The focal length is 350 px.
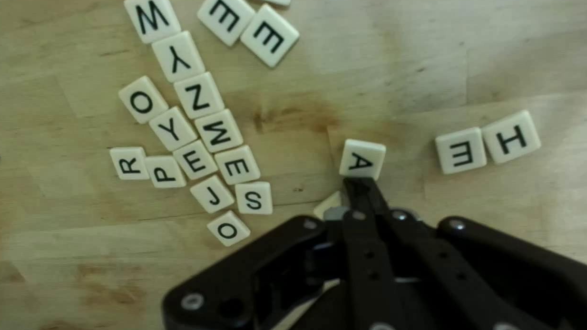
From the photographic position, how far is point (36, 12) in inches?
6.33

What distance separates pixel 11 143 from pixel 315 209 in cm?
17.8

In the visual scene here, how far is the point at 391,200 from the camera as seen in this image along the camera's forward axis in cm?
17.7

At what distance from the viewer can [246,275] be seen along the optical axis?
0.09 metres

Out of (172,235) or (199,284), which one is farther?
(172,235)

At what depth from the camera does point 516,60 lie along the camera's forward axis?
137 millimetres

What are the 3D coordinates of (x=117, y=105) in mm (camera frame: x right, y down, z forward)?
(-89, -30, 177)

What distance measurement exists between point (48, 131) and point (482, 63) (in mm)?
218

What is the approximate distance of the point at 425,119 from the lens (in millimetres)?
155

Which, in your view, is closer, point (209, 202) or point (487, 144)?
point (487, 144)

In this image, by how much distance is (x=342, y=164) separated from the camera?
17.0cm

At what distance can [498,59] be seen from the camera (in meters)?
0.14

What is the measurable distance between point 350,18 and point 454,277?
103 millimetres

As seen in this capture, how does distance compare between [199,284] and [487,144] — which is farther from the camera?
[487,144]

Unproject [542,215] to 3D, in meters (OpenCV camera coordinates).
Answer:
(0.119, 0.024, 0.167)

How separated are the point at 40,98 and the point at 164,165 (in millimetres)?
73

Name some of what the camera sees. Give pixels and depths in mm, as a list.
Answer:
- tile (362, 157): 166 mm

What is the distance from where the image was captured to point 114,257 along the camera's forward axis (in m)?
0.23
